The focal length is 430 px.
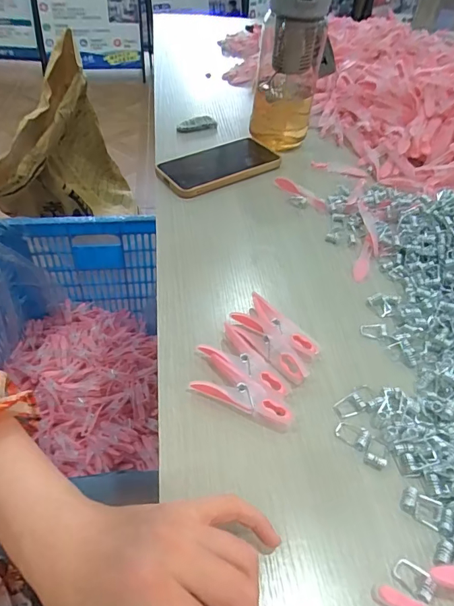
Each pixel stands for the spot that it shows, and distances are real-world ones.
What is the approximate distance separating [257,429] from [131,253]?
2.857 feet

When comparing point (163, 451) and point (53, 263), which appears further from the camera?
point (53, 263)

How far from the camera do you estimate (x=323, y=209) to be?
1.681 feet

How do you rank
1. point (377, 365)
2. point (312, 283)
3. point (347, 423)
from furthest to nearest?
1. point (312, 283)
2. point (377, 365)
3. point (347, 423)

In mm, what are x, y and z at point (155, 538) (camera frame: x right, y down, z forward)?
(-36, 118, 210)

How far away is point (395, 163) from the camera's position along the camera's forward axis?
22.89 inches

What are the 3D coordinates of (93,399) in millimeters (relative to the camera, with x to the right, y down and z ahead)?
(-287, 207, 903)

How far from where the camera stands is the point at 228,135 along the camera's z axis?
0.660m

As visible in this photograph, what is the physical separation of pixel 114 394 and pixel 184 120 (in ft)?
1.895

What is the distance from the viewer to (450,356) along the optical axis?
1.191ft

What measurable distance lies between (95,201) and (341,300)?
1.212 meters

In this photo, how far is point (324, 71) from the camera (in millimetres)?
589

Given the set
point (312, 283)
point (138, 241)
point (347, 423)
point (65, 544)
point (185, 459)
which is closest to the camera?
point (65, 544)

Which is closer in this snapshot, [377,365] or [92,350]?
[377,365]

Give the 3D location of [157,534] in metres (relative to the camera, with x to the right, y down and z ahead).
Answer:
(-0.035, 0.117, 0.212)

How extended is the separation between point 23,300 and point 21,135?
44.0 cm

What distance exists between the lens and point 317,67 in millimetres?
574

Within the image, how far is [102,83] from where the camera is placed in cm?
253.7

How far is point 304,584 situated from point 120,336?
888 mm

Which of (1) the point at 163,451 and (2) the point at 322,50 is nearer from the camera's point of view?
(1) the point at 163,451

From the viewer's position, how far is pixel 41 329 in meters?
1.106

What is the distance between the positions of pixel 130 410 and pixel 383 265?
2.158 ft

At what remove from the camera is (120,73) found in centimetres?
256.0
